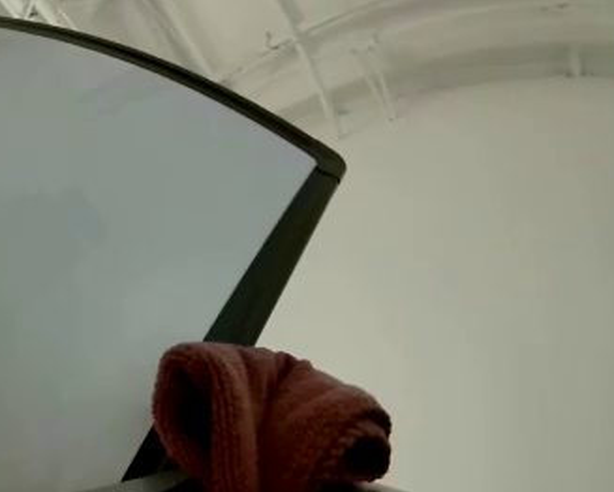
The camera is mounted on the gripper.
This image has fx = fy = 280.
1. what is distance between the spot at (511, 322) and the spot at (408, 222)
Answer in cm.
The spot at (408, 222) lies at a distance from the spot at (511, 322) of about 49.5 centimetres.
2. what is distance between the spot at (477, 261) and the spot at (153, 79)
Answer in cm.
The spot at (153, 79) lies at a distance from the spot at (477, 261) of about 89.9 centimetres.
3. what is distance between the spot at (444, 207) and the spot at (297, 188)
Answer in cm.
The spot at (297, 188) lies at a distance from the spot at (444, 207) of about 99.8 centimetres.
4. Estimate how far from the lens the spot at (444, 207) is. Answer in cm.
The z-distance from the camera to the spot at (444, 207) is 105.2 centimetres.
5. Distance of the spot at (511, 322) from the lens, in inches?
The depth of the spot at (511, 322) is 25.8 inches.
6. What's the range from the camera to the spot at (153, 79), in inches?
The range from the camera to the spot at (153, 79) is 8.2 inches.
